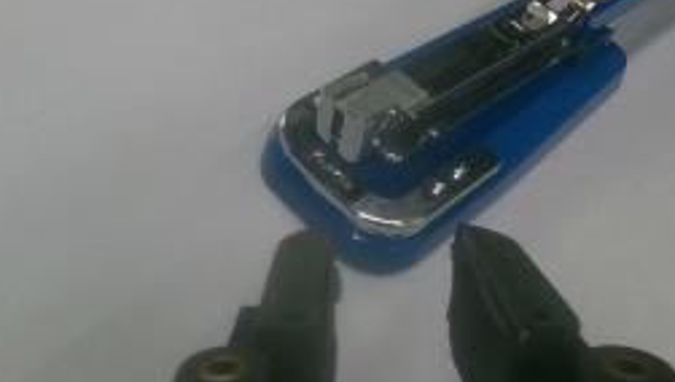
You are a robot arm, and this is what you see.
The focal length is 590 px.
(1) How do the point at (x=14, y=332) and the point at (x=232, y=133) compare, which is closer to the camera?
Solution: point at (x=14, y=332)
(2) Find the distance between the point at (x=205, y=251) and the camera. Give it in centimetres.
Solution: 15.9
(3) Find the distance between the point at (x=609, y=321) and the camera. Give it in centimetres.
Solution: 15.8
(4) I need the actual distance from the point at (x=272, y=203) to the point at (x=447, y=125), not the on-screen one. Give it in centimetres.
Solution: 5.4
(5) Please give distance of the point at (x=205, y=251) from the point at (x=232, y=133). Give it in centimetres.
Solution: 4.4
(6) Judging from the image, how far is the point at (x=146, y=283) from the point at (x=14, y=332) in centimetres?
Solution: 3.3
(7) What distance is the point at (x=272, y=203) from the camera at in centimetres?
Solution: 17.1
